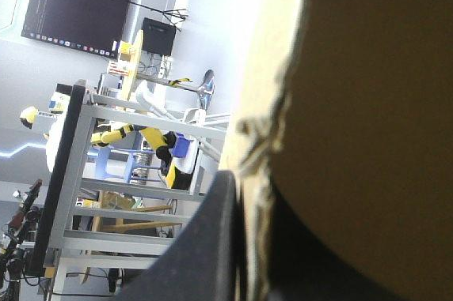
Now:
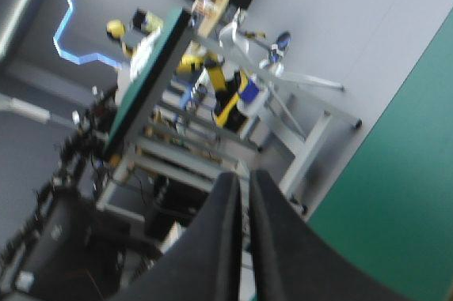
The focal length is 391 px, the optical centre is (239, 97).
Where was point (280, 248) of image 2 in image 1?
on the gripper
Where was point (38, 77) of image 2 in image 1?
out of view
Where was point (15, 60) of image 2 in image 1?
out of view
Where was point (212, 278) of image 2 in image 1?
on the gripper
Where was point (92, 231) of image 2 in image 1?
out of view
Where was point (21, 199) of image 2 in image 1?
out of view
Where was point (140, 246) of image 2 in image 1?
out of view
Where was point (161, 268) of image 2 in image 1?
on the gripper
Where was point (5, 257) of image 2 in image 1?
out of view
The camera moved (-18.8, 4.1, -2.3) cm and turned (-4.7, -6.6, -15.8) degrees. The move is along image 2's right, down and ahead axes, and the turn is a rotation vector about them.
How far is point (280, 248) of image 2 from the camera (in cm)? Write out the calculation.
Same point in image 1: it moves with the camera, so can't triangulate
Estimated depth ≈ 7.6 cm
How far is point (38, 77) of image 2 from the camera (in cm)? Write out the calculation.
Same point in image 1: out of view, so can't triangulate
Estimated depth ≈ 565.9 cm
